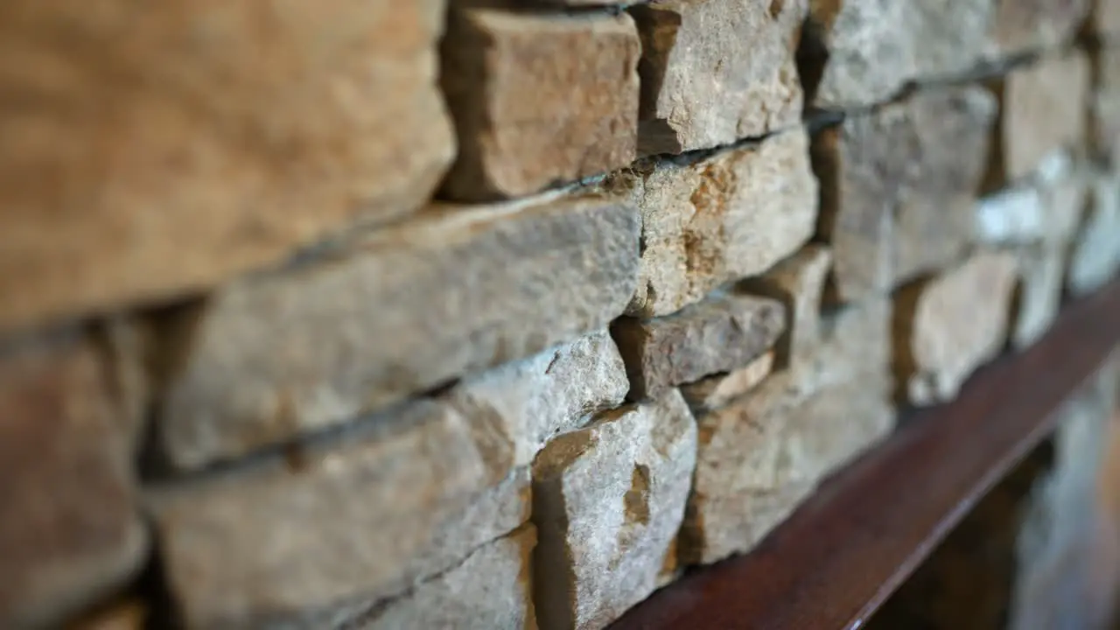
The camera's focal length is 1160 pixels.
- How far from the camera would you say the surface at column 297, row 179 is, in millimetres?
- 506 mm
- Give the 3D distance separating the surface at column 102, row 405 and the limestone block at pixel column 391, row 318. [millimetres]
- 136 mm
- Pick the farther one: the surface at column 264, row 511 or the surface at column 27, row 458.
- The surface at column 264, row 511
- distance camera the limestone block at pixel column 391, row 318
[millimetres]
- 549 mm
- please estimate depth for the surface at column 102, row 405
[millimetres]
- 473 mm
